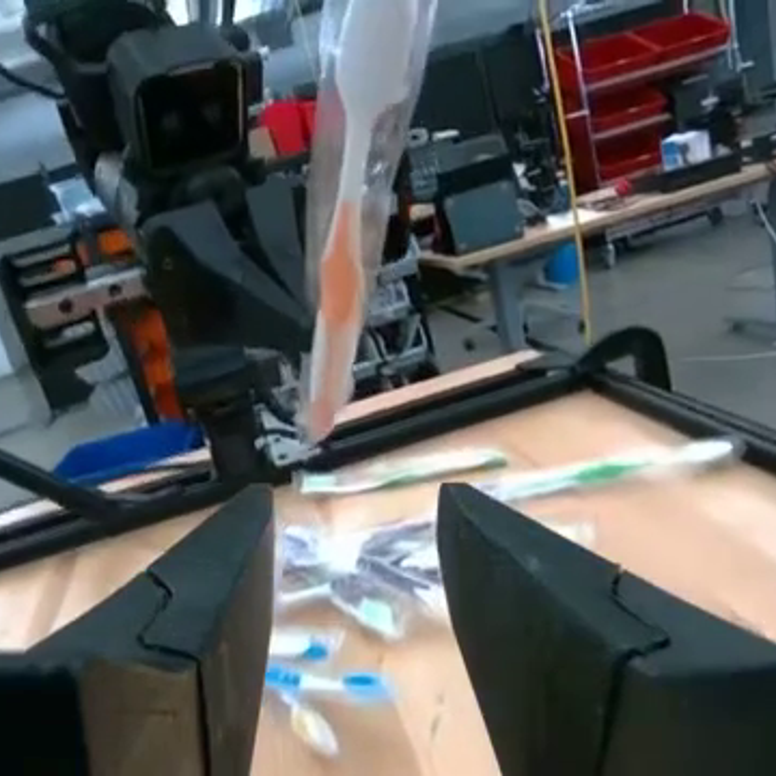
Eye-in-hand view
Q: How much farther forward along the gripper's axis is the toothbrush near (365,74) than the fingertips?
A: Approx. 8.0 centimeters
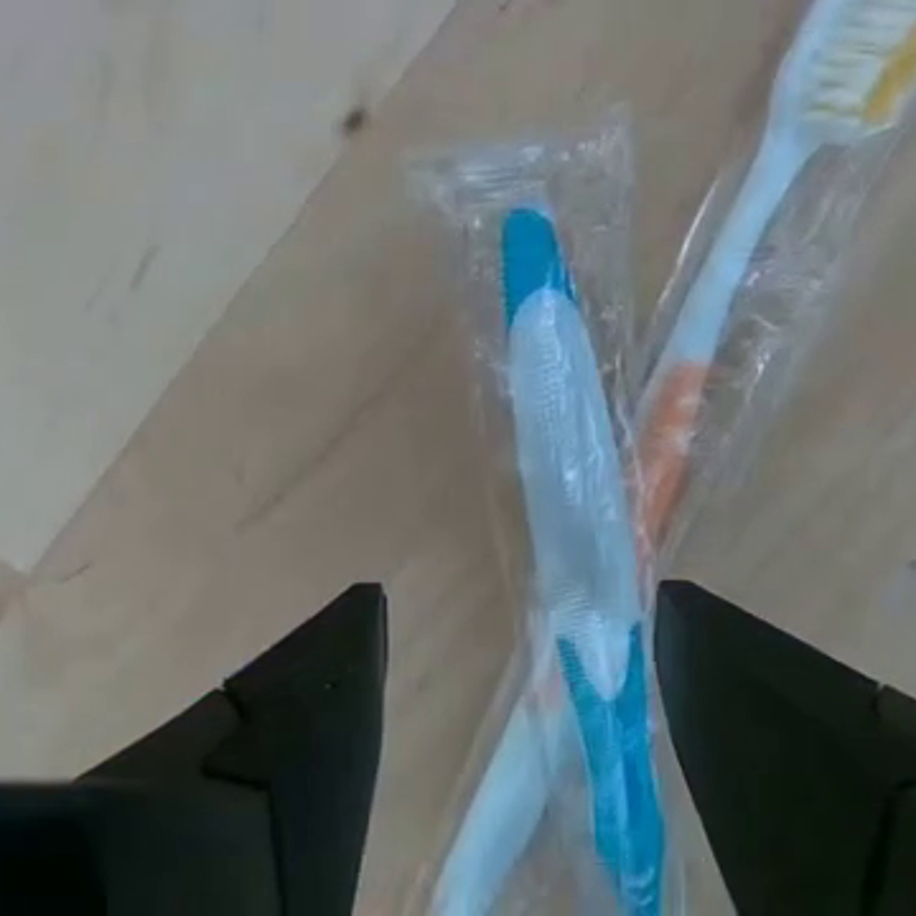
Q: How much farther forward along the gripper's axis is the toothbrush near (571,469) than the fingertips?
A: Approx. 1.3 centimeters
